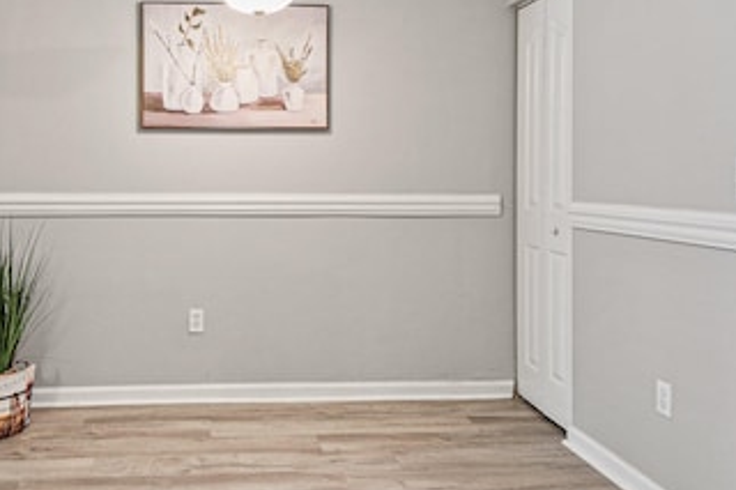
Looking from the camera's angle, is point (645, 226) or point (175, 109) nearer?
point (645, 226)

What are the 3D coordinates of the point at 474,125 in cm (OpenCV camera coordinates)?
(52, -61, 378)

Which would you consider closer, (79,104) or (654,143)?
(654,143)

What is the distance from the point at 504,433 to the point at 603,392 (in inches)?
21.0

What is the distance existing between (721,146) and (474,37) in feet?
5.46

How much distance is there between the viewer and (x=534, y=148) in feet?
11.9

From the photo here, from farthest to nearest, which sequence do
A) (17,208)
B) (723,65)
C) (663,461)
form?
(17,208)
(663,461)
(723,65)

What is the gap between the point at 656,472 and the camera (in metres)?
2.75

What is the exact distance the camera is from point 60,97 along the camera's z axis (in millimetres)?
3291

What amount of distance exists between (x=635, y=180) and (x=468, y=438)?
131 centimetres

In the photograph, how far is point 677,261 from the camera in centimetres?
257

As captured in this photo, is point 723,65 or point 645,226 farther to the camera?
point 645,226

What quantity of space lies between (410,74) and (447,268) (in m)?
0.98

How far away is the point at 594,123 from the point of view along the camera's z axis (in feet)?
9.94

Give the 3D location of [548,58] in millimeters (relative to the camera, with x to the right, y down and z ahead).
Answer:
(806, -862, 3459)

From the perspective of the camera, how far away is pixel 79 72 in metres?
3.30

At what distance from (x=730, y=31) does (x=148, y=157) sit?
241 cm

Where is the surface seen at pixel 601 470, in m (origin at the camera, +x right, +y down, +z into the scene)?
(0.86, 0.84, 3.06)

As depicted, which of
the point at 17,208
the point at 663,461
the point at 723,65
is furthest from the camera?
the point at 17,208

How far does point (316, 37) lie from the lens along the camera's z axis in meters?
3.53

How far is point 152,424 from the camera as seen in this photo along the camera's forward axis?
327cm

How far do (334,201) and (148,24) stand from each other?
1.25 metres

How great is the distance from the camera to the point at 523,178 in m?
3.76
